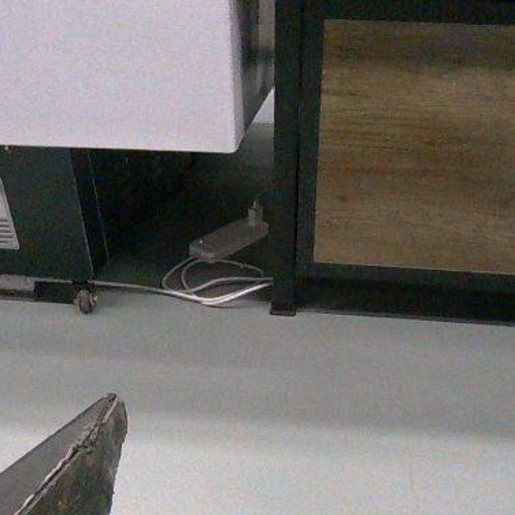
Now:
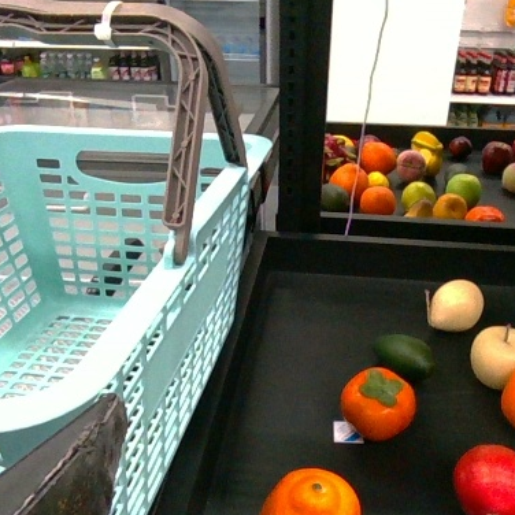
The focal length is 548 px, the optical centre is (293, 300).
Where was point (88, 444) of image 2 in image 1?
on the gripper
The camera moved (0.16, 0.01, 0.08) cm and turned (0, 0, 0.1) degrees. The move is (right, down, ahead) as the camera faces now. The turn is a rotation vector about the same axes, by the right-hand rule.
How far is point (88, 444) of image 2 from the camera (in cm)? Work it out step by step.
In image 1: it moves with the camera, so can't triangulate
Depth by eye ≈ 8.4 cm
